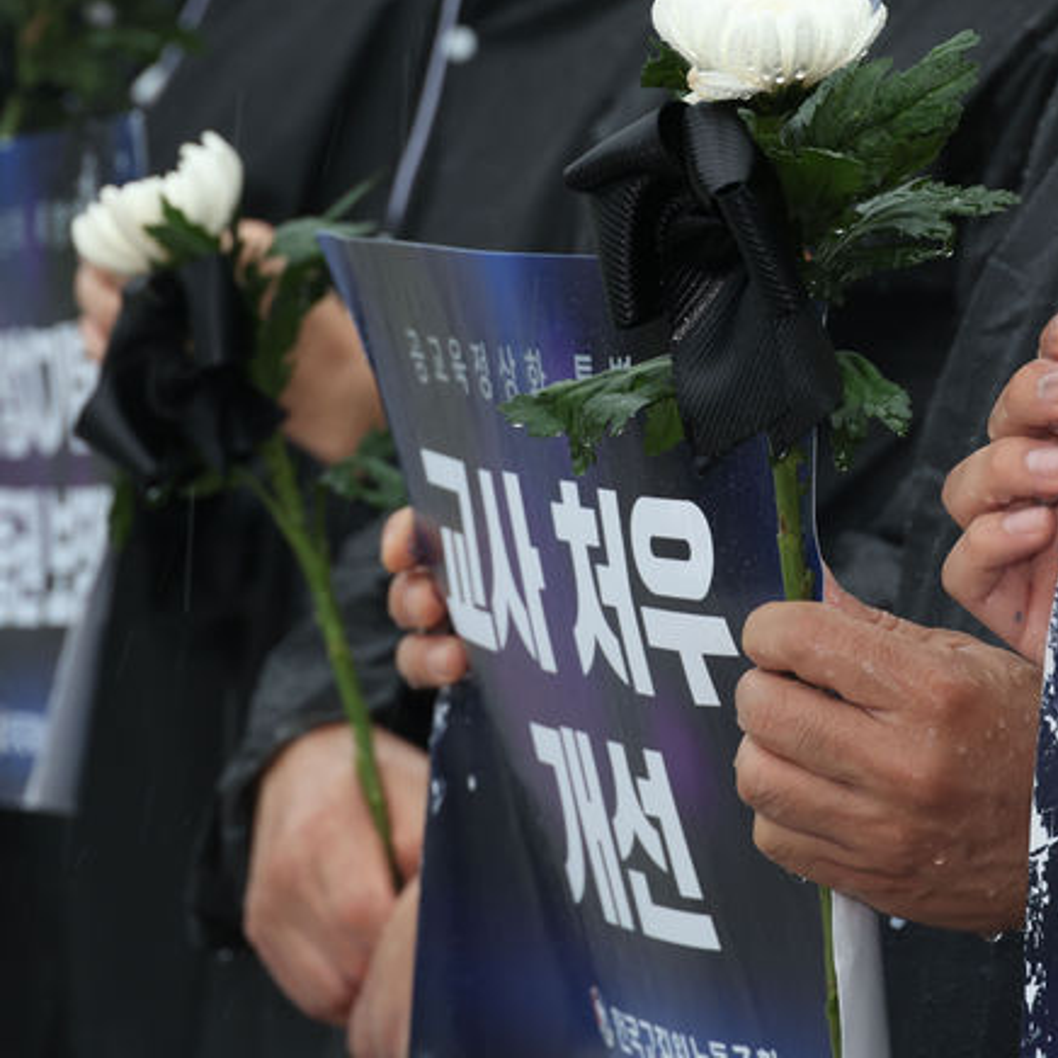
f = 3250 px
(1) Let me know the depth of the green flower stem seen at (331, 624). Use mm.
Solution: about 1311 mm
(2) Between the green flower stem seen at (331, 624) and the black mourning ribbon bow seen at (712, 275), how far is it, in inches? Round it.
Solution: about 15 in
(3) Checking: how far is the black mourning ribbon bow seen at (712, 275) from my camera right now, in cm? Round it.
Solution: about 99 cm
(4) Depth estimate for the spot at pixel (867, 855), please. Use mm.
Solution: about 1037 mm
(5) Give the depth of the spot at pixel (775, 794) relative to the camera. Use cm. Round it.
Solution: about 103 cm
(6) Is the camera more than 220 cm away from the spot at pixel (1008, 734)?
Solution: no
